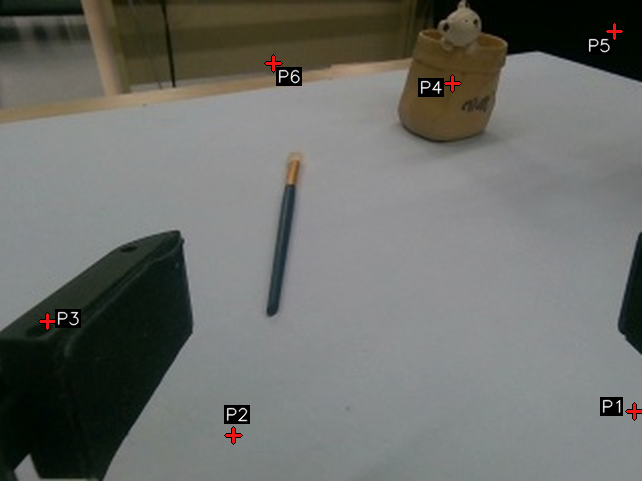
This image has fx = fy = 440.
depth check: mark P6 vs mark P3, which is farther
Mark P6.
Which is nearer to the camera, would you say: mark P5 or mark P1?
Mark P1.
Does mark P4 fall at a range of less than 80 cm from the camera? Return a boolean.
True
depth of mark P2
15.7 cm.
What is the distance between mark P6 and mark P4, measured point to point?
146.9 cm.
